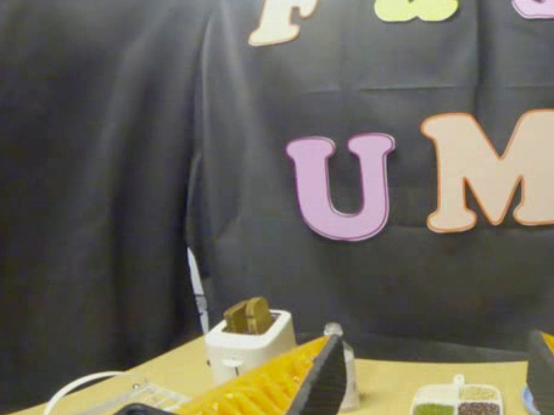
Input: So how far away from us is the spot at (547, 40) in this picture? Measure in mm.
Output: 704 mm
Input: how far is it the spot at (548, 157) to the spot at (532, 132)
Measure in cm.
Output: 7.7 cm
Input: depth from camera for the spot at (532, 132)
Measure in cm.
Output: 72.8 cm
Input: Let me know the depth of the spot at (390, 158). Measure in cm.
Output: 90.4 cm
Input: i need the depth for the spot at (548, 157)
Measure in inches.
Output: 28.0 in
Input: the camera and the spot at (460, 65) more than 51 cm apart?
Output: Yes
